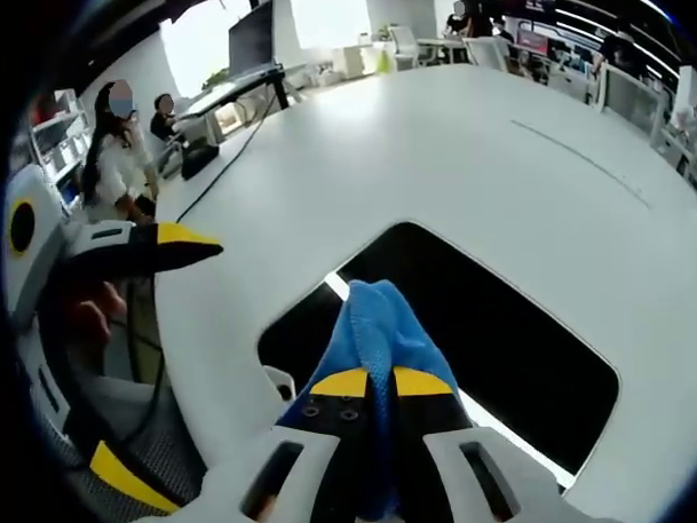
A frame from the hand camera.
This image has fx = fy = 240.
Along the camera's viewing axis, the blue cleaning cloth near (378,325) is 118 mm out.
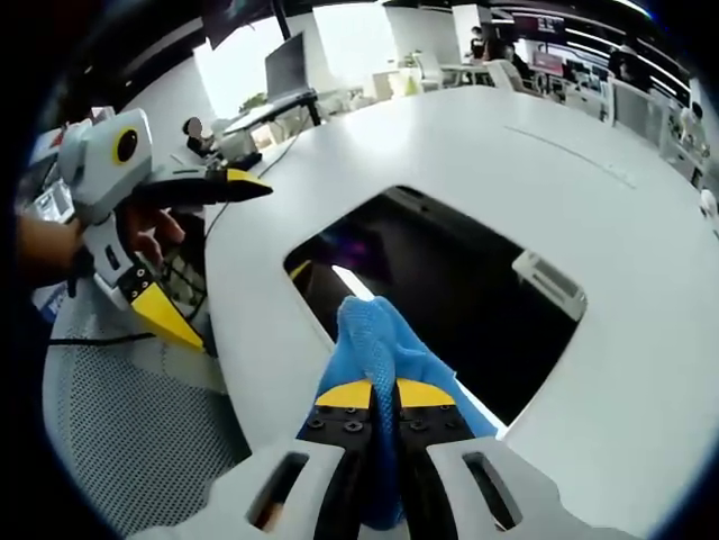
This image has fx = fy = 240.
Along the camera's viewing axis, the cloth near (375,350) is 114 mm out.
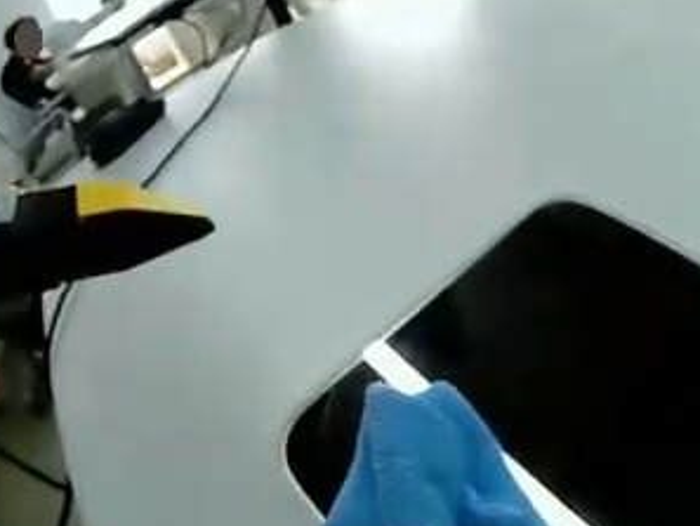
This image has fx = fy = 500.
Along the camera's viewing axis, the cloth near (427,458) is 114 mm out.
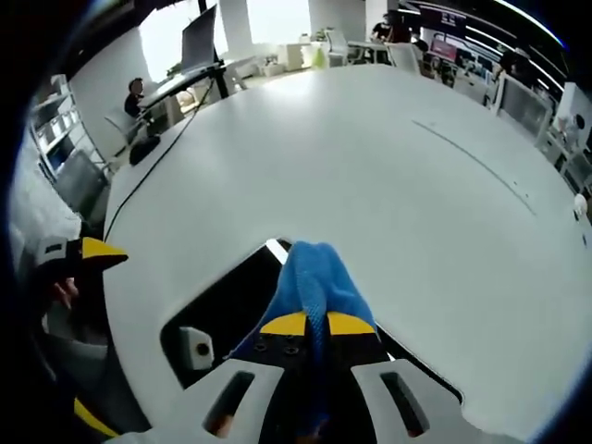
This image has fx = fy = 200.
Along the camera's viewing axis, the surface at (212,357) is 114 mm out.
